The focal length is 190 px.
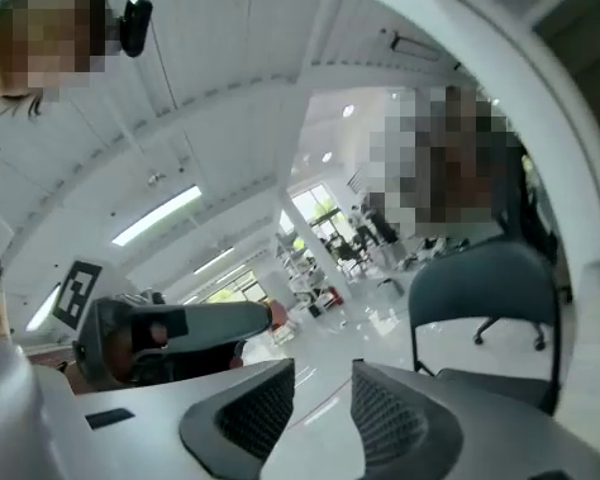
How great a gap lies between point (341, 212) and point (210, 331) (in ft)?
15.40

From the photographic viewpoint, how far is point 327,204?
4.67 meters

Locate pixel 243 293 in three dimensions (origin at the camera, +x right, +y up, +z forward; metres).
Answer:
(-1.494, -1.362, 4.792)

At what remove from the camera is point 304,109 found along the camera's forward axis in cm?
218.1

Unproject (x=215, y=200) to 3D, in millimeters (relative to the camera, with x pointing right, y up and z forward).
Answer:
(-1458, 694, 3217)

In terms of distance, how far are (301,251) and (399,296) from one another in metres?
2.28

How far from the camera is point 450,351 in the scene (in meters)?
0.88

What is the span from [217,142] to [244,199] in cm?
137.6

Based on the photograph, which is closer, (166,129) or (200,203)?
(166,129)

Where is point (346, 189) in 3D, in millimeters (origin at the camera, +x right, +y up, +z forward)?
(1145, 1300, 4683)

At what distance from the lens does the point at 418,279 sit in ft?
1.70

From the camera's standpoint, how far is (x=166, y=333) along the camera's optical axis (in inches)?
4.40

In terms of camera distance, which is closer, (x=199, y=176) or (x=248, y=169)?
(x=199, y=176)

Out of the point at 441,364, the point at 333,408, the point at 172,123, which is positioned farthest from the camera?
the point at 172,123

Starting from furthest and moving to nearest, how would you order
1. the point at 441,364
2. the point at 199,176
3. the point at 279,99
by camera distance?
1. the point at 199,176
2. the point at 279,99
3. the point at 441,364

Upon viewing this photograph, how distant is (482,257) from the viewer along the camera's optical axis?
328 millimetres

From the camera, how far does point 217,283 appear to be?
191.31 inches

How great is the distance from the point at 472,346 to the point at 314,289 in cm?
319.4

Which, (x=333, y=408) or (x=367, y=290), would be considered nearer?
(x=333, y=408)

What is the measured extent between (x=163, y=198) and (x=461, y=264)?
305.5 centimetres

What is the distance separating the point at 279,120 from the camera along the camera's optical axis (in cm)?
239.3

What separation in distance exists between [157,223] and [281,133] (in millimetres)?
2319

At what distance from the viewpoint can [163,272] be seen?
3822mm
